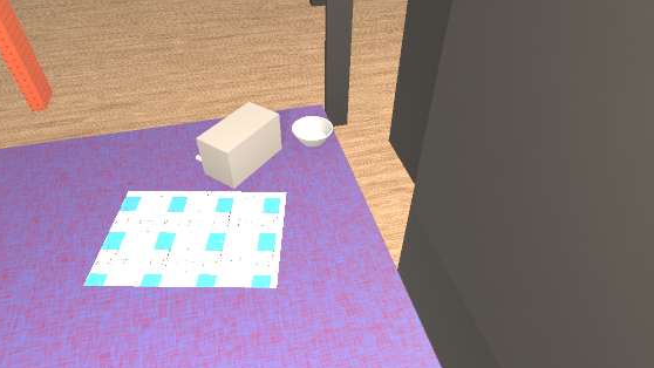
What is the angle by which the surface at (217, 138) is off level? 0°
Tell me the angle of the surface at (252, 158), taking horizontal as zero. 90°
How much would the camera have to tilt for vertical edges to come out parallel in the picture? 43°
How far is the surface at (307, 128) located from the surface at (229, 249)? 35 cm
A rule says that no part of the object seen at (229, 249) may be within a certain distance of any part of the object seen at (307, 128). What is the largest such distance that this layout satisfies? 13 cm
